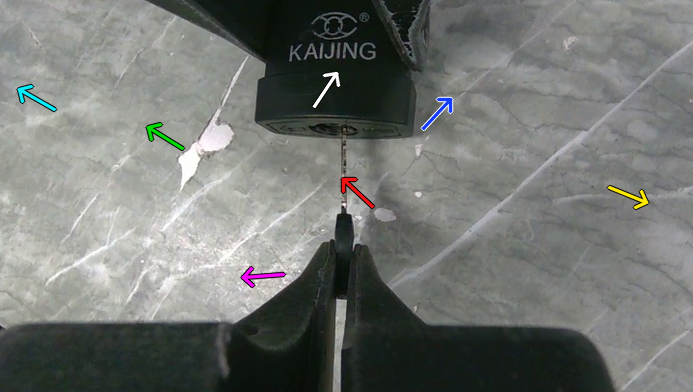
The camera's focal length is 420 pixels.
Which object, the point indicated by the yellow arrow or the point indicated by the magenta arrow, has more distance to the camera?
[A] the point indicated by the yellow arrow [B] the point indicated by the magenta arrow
B
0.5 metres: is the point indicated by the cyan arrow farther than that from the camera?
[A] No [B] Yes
A
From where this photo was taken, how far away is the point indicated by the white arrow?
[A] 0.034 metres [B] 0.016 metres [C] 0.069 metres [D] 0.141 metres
D
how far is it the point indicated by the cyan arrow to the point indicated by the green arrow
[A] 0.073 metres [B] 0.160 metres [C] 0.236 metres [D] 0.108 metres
A
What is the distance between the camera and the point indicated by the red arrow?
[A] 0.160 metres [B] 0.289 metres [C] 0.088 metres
A
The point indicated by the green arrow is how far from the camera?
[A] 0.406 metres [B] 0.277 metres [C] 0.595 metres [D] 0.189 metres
D
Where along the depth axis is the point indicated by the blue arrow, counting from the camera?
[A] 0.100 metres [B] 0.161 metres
B
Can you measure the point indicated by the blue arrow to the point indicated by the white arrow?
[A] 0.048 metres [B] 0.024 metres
A
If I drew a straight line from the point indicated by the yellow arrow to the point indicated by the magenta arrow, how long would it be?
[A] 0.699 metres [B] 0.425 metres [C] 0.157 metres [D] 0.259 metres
C
